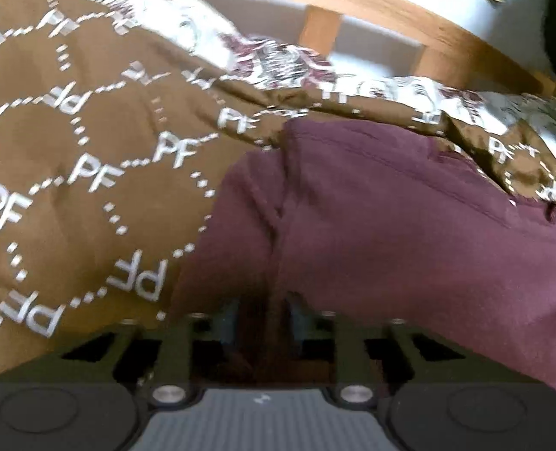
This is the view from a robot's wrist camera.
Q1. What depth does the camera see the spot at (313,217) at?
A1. about 21 centimetres

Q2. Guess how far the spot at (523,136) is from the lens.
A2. about 35 centimetres

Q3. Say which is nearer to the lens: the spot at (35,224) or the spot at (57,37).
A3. the spot at (35,224)

